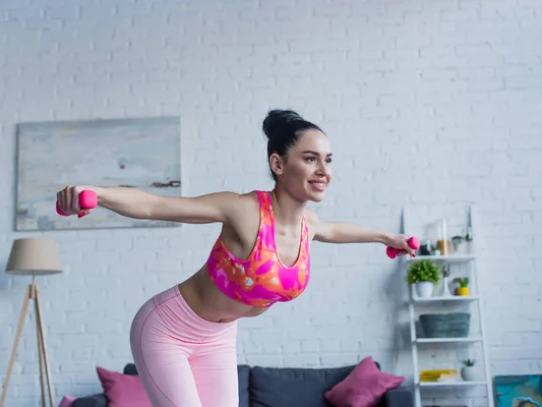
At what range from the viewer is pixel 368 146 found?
16.5 feet

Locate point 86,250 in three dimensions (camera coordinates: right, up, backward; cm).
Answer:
(-127, -33, -507)

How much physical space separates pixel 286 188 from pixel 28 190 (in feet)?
11.2

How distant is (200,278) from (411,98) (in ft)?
10.6

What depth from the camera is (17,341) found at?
4746mm

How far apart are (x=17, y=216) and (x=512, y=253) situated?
11.1 ft

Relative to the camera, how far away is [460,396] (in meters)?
4.73

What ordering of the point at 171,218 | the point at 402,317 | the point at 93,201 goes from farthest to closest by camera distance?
the point at 402,317
the point at 171,218
the point at 93,201

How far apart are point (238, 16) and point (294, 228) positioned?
3.31 meters

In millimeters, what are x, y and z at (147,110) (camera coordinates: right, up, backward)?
(-870, 658, -5194)

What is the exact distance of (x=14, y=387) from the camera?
496 cm

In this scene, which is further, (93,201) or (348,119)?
(348,119)

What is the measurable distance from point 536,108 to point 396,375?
6.69ft

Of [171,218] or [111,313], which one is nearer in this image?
[171,218]

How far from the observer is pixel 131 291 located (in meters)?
5.00

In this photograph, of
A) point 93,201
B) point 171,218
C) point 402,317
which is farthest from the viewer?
point 402,317

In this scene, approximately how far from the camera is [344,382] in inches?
172

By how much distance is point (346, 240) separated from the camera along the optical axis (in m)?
2.55

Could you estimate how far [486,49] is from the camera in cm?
505

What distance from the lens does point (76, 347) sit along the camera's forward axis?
16.3 feet

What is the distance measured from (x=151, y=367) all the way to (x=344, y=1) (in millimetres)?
3703

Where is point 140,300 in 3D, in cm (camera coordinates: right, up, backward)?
(-88, -66, -497)
